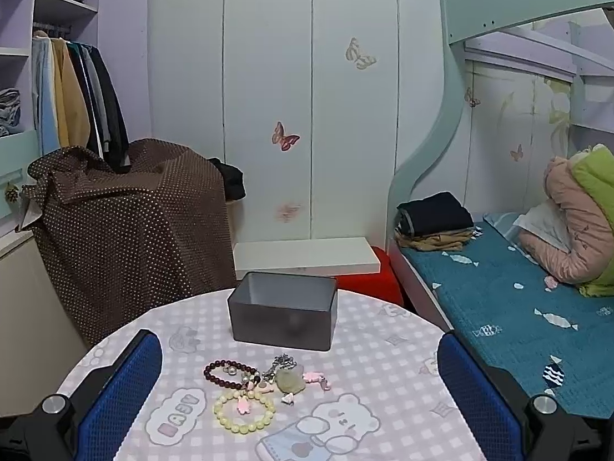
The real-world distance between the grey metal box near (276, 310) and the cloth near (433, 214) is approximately 1.144 meters.
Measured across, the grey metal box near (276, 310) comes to 0.146 meters.
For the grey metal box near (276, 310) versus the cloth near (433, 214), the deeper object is the cloth.
